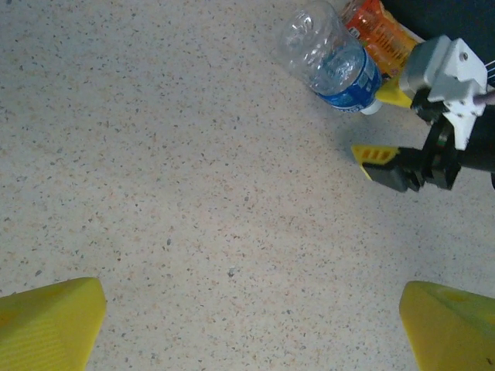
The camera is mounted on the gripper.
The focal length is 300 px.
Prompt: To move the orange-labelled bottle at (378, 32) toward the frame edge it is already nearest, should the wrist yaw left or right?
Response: left

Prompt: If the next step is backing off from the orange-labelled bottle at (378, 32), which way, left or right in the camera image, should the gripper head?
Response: left

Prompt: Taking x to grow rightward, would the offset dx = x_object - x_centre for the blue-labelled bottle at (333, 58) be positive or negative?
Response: positive

